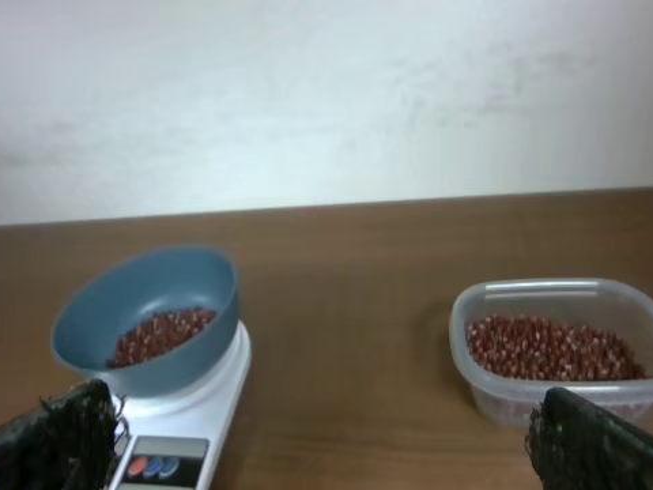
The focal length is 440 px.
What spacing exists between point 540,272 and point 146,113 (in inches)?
23.24

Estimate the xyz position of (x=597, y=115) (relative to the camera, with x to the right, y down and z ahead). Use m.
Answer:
(0.356, -0.171, 0.572)

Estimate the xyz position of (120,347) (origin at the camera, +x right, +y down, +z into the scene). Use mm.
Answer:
(-208, 104, 446)

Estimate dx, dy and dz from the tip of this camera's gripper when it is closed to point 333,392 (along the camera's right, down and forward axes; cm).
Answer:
(0.7, 10.4, 32.1)

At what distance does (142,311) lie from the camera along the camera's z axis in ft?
1.568

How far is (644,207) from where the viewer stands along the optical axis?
1.909 ft

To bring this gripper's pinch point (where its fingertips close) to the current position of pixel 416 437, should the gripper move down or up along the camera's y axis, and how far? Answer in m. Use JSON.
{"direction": "down", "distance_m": 0.126}

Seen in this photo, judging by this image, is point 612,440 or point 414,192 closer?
point 612,440

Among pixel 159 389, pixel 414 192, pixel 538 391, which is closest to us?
pixel 538 391

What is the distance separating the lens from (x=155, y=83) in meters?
0.637

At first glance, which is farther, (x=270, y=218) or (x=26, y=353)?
(x=270, y=218)

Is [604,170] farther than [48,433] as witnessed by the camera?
Yes

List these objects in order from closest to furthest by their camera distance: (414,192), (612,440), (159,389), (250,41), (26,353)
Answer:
1. (612,440)
2. (159,389)
3. (26,353)
4. (250,41)
5. (414,192)

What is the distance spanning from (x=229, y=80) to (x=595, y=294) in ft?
1.700

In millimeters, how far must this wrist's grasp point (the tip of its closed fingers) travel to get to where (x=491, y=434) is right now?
320

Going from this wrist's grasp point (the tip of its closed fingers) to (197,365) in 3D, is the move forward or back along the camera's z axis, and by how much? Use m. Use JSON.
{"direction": "forward", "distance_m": 0.281}

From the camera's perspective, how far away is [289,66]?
23.45 inches

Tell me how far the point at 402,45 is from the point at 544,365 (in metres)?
0.415

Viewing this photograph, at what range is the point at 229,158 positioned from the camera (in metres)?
0.689

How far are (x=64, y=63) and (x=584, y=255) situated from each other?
75.0cm

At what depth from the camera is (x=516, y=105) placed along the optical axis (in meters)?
0.582

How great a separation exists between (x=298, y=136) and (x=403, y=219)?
0.644 ft

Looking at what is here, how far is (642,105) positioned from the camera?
1.830ft

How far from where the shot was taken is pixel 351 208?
0.694m

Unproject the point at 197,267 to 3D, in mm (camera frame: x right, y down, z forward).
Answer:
(-137, 24, 471)

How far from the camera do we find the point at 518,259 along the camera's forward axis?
53.4 cm

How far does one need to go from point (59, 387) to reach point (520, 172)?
0.643 metres
